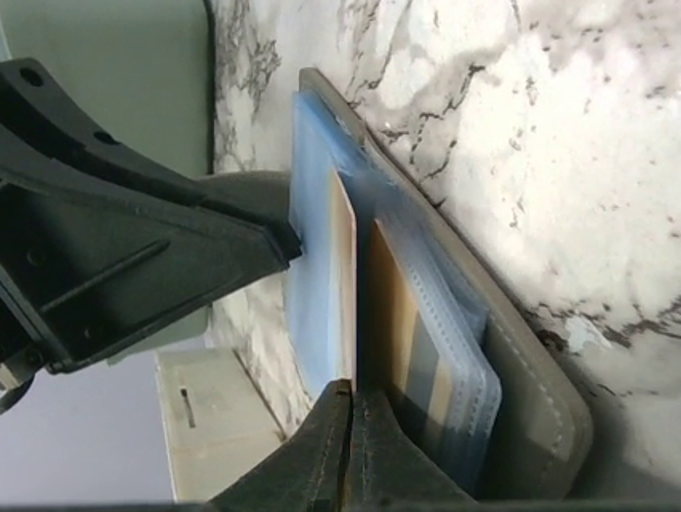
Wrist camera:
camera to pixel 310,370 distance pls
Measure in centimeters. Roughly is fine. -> 22 cm
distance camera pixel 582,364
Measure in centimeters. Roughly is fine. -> 9 cm
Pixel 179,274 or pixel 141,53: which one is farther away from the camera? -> pixel 141,53
